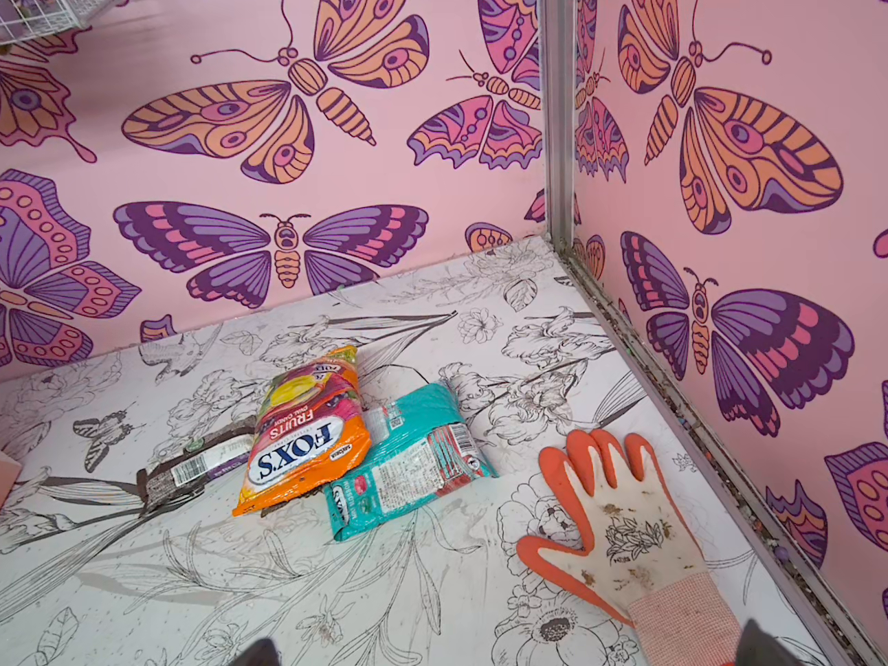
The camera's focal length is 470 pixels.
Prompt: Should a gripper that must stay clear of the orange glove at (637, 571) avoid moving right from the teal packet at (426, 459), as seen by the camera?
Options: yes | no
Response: yes

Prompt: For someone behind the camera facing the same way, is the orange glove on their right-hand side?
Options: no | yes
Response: yes

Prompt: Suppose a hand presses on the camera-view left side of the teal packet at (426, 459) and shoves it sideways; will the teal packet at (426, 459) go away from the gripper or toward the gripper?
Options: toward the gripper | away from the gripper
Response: toward the gripper

